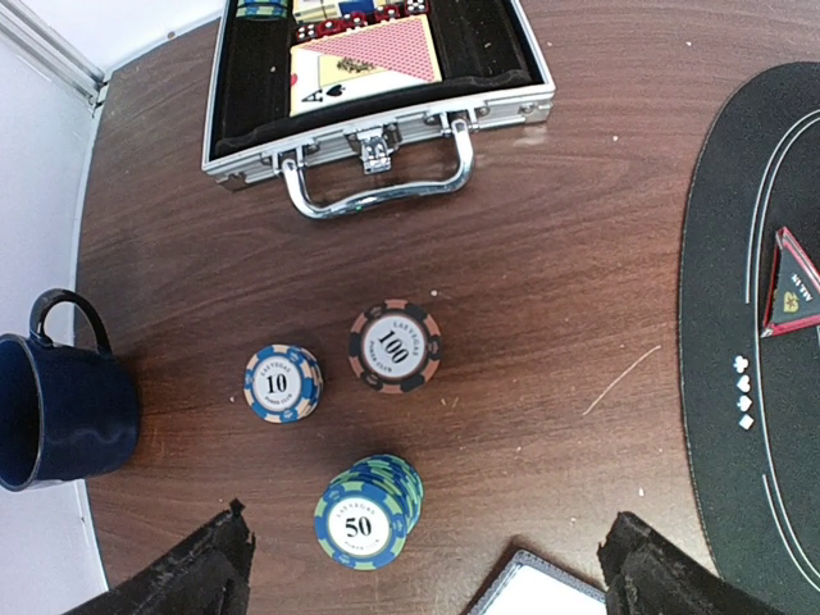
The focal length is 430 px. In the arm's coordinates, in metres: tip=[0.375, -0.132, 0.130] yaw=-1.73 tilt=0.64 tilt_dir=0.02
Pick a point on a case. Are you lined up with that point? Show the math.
Case: at (496, 83)
Where the gripper would land if lowered straight down: (456, 473)
Offset right in the image: about 0.026 m
Offset up in the image: about 0.196 m
Image right, in the arm's axes = (cos(yaw), sin(yaw)) = (cos(-1.73), sin(-1.73)) = (-0.159, -0.987)
Image up, in the arm's axes = (-sin(yaw), cos(yaw)) = (0.987, -0.159)
Move = offset right * image right + offset up * image up = 0.026 * (-0.159, -0.987) + 0.196 * (0.987, -0.159) = (0.189, -0.057) m
New position = tip + move = (0.375, -0.132) + (0.189, -0.057) = (0.564, -0.189) m
Distance to move = sqrt(0.189^2 + (-0.057)^2) = 0.197 m
Lined up (within 0.02 m)? 0.197 >= 0.02, so no
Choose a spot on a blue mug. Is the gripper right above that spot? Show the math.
Blue mug: at (69, 402)
Where the gripper would land if lowered straight down: (456, 473)
Offset right in the image: about -0.199 m
Offset up in the image: about 0.024 m
Image right, in the arm's axes = (cos(yaw), sin(yaw)) = (cos(-1.73), sin(-1.73)) = (-0.159, -0.987)
Image up, in the arm's axes = (-sin(yaw), cos(yaw)) = (0.987, -0.159)
Move = offset right * image right + offset up * image up = -0.199 * (-0.159, -0.987) + 0.024 * (0.987, -0.159) = (0.055, 0.193) m
New position = tip + move = (0.375, -0.132) + (0.055, 0.193) = (0.430, 0.061) m
Distance to move = sqrt(0.055^2 + 0.193^2) = 0.201 m
Lined up (within 0.02 m)? 0.201 >= 0.02, so no
